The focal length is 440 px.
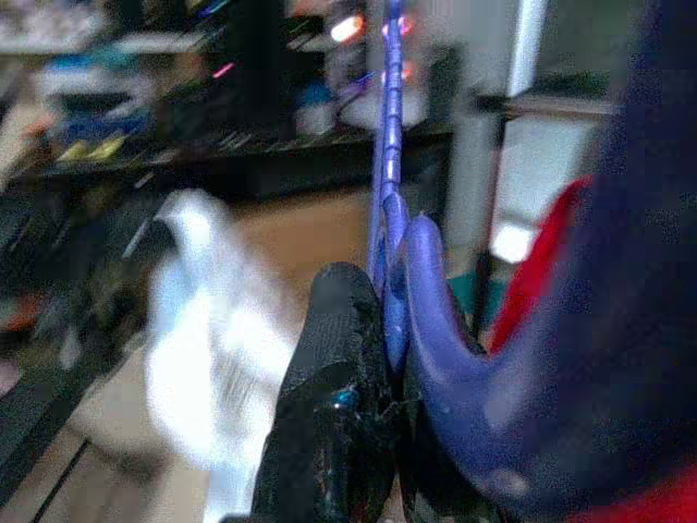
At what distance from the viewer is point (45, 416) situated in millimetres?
823

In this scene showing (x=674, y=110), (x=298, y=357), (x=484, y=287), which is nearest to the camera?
(x=674, y=110)

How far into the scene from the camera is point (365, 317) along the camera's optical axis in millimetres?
71

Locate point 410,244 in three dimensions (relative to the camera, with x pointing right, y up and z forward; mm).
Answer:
(10, 2, 71)

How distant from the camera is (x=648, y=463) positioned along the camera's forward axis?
53 millimetres

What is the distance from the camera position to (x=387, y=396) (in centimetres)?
6.5

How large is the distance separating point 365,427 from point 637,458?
0.109 feet

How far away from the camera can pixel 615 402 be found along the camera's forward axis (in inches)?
2.06

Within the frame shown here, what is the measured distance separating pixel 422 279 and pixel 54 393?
3.274 ft

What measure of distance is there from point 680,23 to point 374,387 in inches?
2.22

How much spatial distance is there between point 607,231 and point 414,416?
36 millimetres

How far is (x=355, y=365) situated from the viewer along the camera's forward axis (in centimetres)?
6.2

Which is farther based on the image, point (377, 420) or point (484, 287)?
point (484, 287)

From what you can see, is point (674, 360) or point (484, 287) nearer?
point (674, 360)

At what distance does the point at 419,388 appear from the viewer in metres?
0.07

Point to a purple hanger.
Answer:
(389,163)

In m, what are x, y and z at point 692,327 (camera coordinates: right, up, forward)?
(0.038, -0.008, 0.048)

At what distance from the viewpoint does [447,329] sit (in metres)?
0.06
